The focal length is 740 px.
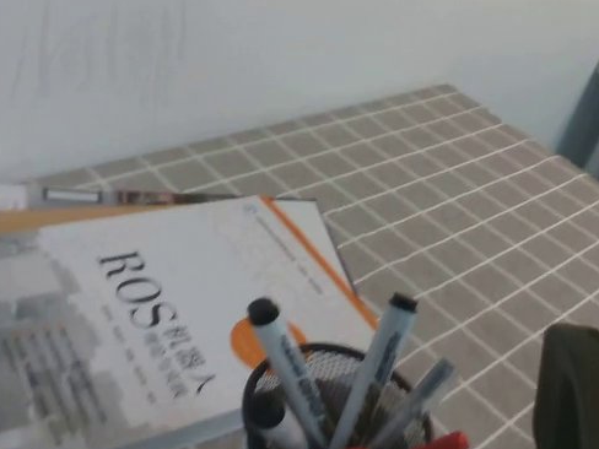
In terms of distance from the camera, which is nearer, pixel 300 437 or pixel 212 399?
pixel 300 437

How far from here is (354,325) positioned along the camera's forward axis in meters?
0.498

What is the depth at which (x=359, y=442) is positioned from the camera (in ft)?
1.166

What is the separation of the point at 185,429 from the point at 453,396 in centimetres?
18.7

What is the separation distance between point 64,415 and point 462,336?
28.8 cm

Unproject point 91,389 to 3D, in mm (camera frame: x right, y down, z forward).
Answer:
(-114, 91, 413)

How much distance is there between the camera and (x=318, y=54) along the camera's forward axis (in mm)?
738

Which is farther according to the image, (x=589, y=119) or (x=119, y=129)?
(x=589, y=119)

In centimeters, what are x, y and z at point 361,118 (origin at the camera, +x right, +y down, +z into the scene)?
(6.7, -11.6, 80.7)

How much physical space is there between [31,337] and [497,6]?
701 mm

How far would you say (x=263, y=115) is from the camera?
739 mm

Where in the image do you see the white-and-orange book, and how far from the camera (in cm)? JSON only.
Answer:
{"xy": [93, 336], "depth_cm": 44.2}

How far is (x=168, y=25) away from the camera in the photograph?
599 mm

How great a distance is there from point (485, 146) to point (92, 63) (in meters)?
0.438

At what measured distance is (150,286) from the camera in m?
0.486

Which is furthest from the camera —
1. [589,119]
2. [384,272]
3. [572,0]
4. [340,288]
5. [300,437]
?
[589,119]

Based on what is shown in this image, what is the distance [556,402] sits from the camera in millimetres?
106

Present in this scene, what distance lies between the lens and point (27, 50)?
20.99 inches
